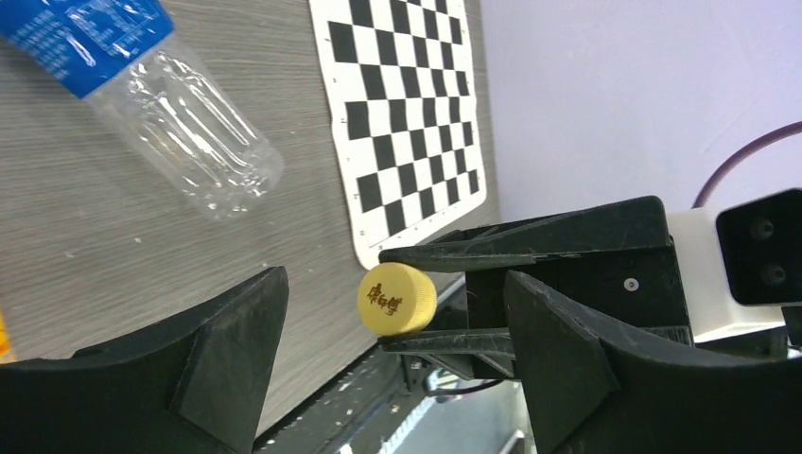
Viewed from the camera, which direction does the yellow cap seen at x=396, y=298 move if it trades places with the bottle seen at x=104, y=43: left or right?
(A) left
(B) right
(A) left
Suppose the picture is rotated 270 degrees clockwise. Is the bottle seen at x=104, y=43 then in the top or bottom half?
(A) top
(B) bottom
(B) bottom
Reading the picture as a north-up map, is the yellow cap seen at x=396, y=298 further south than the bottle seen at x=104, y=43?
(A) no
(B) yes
(B) yes
